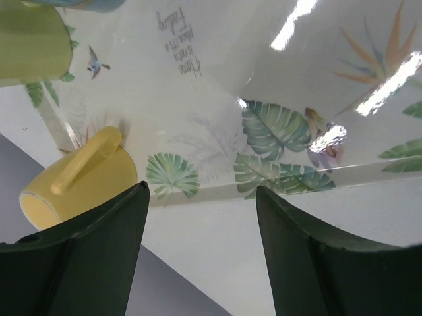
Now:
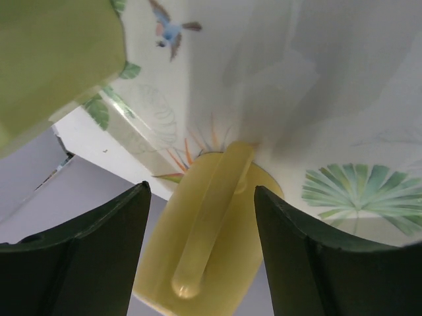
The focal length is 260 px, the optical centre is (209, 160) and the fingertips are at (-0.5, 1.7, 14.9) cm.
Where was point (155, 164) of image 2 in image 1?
[62, 141]
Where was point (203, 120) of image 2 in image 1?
[101, 117]
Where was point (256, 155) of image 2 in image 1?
[124, 143]
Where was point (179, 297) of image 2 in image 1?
[51, 192]
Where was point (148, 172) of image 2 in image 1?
[55, 145]
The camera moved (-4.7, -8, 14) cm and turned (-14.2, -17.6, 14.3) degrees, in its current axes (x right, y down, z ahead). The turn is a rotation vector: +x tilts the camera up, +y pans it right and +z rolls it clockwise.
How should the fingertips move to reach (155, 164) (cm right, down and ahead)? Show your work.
In image 1: (62, 141)
Lens distortion: small
Corrected for the turn = (62, 141) rotated by (14.2, 17.6, -14.3) degrees = (143, 105)
Shift in y = 105 - 164 = -59 px
Pixels from centre = 105 - 160 = -55 px
Depth = (focal length · move down - pixels from centre · move ahead) / shift = (260 · (-8) - (-55) · 14) / (-59) = (-2080 - (-770)) / (-59) = -1310 / (-59) = 22.2 cm
Right of the camera = (x - centre x) · depth / focal length = (155 - 209) · 22.2 / 260 = -4.6 cm
Down from the camera = (y - centre y) · depth / focal length = (164 - 160) · 22.2 / 260 = 0.3 cm
Offset = (right, down, depth) - fingertips = (-4.6, 0.3, 22.2) - (-0.5, 1.7, 14.9) = (-4.1, -1.4, 7.3) cm
Between the fingers? no
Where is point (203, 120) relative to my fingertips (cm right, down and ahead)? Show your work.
In image 1: (101, 117)
Lens distortion: small
Corrected for the turn = (101, 117) rotated by (14.2, 17.6, -14.3) degrees = (168, 72)
Shift in y = 72 - 120 = -48 px
Pixels from centre = 72 - 160 = -88 px
Depth = (focal length · move down - pixels from centre · move ahead) / shift = (260 · (-8) - (-88) · 14) / (-48) = (-2080 - (-1232)) / (-48) = -848 / (-48) = 17.7 cm
Right of the camera = (x - centre x) · depth / focal length = (203 - 209) · 17.7 / 260 = -0.4 cm
Down from the camera = (y - centre y) · depth / focal length = (120 - 160) · 17.7 / 260 = -2.7 cm
Offset = (right, down, depth) - fingertips = (-0.4, -2.7, 17.7) - (-0.5, 1.7, 14.9) = (0.1, -4.4, 2.8) cm
Between the fingers? no
